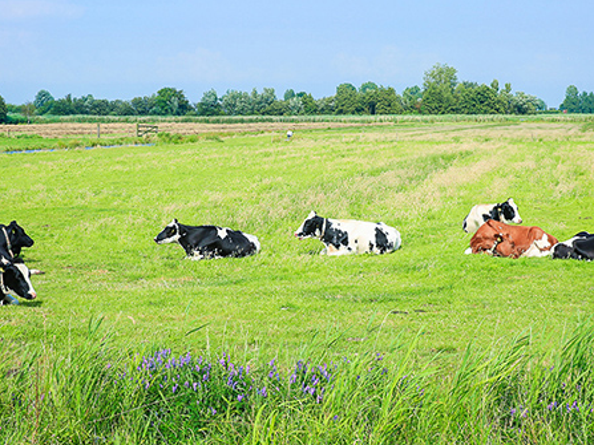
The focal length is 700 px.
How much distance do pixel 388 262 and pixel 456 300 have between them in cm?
449

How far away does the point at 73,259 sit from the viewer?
17565 millimetres

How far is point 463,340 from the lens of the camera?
31.7 ft

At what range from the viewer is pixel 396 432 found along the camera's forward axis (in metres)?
5.86

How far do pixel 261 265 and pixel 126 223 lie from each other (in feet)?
22.7

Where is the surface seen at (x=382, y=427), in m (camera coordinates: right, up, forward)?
(0.69, -1.66, 5.59)

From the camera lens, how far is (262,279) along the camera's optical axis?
15654 millimetres

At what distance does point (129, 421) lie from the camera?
6.08 m

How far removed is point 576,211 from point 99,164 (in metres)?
29.9

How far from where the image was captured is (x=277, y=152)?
54112mm

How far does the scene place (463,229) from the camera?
2153cm

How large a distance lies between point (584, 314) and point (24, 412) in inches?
333

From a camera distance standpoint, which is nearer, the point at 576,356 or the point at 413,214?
the point at 576,356

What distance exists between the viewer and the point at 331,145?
61792 millimetres

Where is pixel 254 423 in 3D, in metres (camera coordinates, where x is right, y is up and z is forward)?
(-0.35, -1.68, 5.79)

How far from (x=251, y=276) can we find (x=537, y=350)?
9501 mm

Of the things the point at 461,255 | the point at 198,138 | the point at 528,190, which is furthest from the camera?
the point at 198,138

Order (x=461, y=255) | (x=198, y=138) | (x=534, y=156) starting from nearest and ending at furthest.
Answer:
(x=461, y=255) → (x=534, y=156) → (x=198, y=138)

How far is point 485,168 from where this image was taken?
131 feet

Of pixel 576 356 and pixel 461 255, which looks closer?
pixel 576 356

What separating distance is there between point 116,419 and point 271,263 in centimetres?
1131

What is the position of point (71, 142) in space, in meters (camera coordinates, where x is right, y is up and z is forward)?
(-21.58, 7.61, 67.30)

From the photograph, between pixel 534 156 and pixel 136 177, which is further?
pixel 534 156
